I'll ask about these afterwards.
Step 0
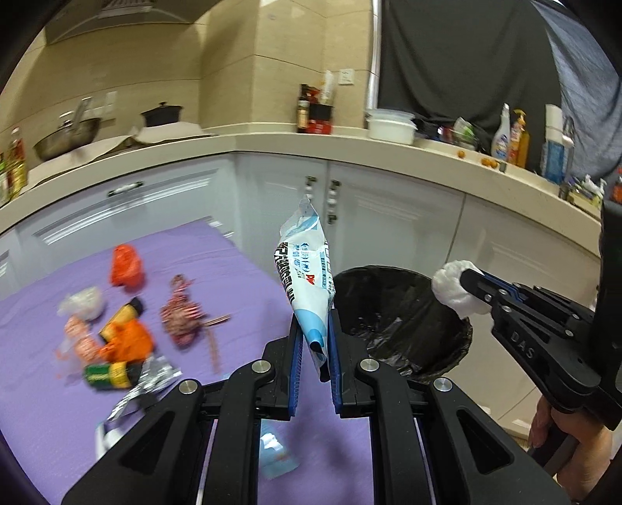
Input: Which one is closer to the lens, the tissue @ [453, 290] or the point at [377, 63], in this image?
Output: The tissue @ [453, 290].
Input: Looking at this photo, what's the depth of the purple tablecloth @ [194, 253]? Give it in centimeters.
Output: Around 34.8cm.
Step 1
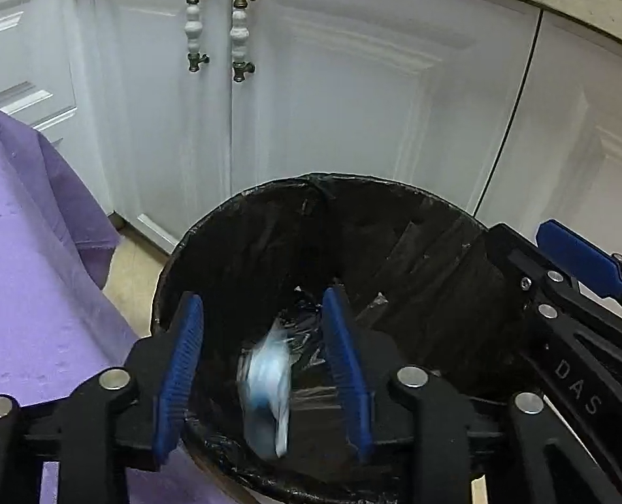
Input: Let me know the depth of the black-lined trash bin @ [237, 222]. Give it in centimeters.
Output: Around 32.3cm.
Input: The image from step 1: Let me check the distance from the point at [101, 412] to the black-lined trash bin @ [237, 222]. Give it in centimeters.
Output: Around 26.3cm.
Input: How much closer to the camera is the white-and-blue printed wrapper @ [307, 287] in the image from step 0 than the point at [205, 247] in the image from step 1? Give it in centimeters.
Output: 17.2cm.
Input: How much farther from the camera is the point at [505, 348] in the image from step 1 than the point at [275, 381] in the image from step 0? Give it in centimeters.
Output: 20.2cm.
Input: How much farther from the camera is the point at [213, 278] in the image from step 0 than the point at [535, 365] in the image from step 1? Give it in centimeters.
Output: 19.2cm.
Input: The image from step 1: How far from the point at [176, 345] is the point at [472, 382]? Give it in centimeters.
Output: Around 27.9cm.
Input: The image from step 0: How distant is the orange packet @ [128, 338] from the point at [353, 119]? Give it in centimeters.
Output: Around 118.8cm.
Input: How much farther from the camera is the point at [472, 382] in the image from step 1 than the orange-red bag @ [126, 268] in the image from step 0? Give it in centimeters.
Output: 6.4cm.
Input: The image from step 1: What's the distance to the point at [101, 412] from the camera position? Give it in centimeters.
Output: Around 6.6cm.
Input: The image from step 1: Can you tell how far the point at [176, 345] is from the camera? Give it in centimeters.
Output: Around 9.3cm.
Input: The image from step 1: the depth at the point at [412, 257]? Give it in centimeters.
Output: Around 35.1cm.
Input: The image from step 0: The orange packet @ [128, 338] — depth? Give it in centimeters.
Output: Around 15.6cm.
